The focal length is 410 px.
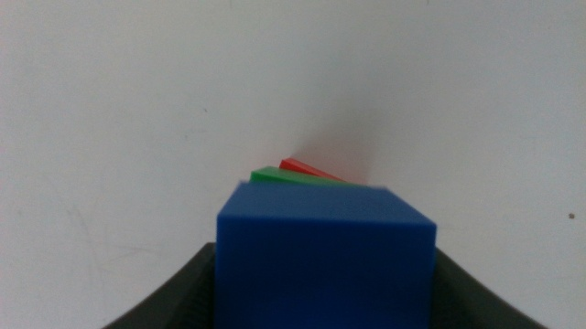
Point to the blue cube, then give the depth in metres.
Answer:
(325, 260), 0.100 metres

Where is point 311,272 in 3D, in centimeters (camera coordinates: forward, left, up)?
(10.0, -0.4, -2.6)

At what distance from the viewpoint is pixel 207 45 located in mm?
244

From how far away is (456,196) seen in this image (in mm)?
243

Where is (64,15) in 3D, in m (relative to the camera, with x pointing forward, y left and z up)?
(0.243, 0.134, 0.087)

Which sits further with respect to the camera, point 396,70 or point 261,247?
point 396,70

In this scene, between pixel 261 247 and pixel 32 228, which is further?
pixel 32 228

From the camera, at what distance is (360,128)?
243 millimetres

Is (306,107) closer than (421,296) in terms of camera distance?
No

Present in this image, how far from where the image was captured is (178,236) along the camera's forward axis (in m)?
0.253

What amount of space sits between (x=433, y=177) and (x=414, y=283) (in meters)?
0.152

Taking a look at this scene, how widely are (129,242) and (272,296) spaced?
181 millimetres

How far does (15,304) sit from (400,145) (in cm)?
25.5

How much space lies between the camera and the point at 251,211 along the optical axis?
10.3cm

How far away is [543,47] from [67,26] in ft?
0.901

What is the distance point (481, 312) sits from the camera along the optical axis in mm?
82

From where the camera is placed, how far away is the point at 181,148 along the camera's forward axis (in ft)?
0.815

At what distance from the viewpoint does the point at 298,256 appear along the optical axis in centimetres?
10.0
